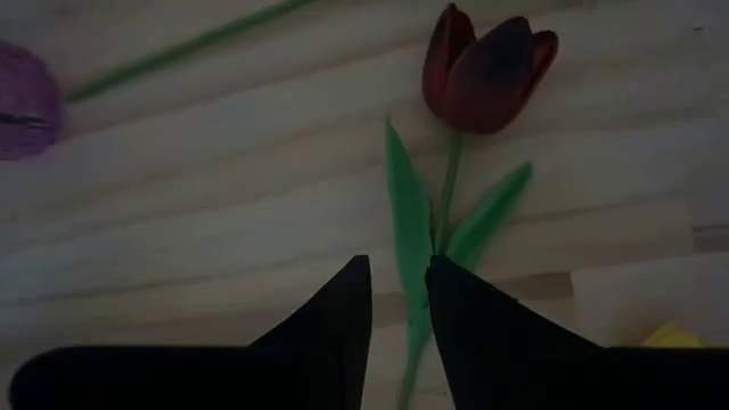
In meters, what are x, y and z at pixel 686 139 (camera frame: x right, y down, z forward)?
(0.131, -0.028, 0.150)

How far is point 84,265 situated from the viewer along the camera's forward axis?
0.229 m

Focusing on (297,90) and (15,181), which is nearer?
(297,90)

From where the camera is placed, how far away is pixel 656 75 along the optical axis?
149mm

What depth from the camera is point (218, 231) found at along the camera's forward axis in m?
0.204

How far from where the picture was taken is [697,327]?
0.527 feet

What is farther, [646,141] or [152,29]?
[152,29]

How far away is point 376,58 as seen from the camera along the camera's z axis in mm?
171

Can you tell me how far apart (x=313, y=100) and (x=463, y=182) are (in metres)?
0.082

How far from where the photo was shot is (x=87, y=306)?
0.235 metres

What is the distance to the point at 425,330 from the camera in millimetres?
188

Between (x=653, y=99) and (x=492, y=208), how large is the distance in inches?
3.05

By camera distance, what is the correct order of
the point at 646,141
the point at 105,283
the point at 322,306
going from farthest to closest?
the point at 105,283 > the point at 646,141 > the point at 322,306

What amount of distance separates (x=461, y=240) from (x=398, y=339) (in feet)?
0.212

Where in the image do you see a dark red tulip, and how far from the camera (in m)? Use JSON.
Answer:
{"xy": [484, 70], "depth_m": 0.136}

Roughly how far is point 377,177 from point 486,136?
0.176 feet

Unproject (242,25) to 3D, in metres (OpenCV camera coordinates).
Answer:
(-0.062, -0.089, 0.181)

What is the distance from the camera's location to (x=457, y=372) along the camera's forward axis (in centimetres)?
8.2
